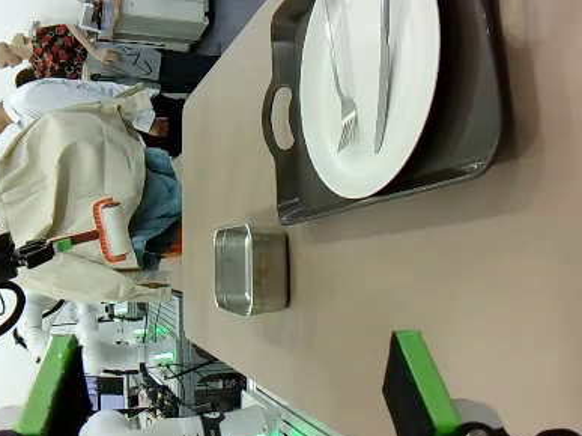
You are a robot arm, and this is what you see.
Do you think the spot at pixel (548, 212) or the spot at pixel (396, 110) is closer to the camera?
Answer:
The spot at pixel (548, 212) and the spot at pixel (396, 110) differ in depth, and the closer of them is the spot at pixel (548, 212).
Length of the straight line joining the spot at pixel (525, 323) and the plate at (373, 59)?
Answer:
The direct distance between the spot at pixel (525, 323) and the plate at (373, 59) works out to 28.3 cm.
What's the distance from my viewpoint to the spot at pixel (474, 116)?
Answer:
From where the picture was taken, the spot at pixel (474, 116) is about 39.6 cm away.
How far away from the viewer does the plate at (373, 59) sit?
Answer:
In camera coordinates, the plate at (373, 59) has a depth of 50.2 cm.
